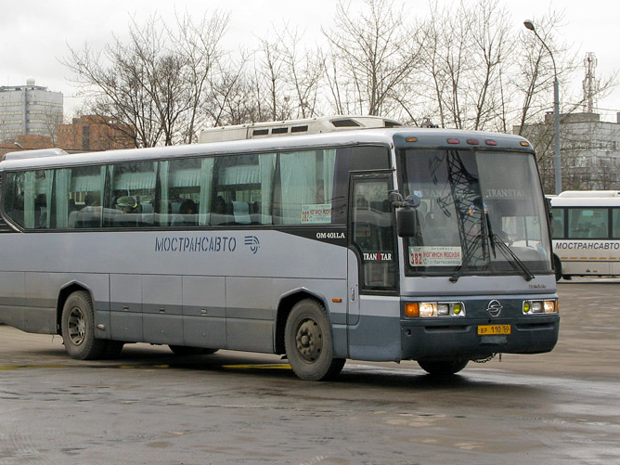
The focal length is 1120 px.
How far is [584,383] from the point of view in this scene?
1346 cm

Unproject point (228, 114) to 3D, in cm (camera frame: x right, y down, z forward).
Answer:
(-373, -542, 5137)

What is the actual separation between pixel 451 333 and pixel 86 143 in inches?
2242

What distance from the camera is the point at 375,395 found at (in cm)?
1236

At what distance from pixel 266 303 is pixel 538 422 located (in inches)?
184

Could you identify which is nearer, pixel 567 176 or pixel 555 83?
pixel 555 83

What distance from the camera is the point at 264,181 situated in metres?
14.2

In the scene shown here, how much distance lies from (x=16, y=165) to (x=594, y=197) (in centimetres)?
2533

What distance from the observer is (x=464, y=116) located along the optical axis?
4783 cm

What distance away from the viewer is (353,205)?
13.0m

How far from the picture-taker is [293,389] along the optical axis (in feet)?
42.6

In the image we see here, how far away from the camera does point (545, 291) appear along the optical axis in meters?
13.0

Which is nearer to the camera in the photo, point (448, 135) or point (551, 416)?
point (551, 416)

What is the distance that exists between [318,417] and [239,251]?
412 cm

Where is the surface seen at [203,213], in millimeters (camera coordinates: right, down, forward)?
(-1431, -250, 15101)

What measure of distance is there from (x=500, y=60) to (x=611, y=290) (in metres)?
15.9

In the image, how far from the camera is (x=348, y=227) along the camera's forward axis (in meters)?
13.0

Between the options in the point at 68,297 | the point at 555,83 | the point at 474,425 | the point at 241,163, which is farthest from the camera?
the point at 555,83

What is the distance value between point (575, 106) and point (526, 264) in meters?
35.8

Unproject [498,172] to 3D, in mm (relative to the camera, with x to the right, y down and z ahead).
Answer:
(2218, -709, 13182)

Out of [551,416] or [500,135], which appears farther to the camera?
[500,135]

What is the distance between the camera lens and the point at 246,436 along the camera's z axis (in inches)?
379

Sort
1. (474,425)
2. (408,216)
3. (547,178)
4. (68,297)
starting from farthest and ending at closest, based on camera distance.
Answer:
(547,178)
(68,297)
(408,216)
(474,425)
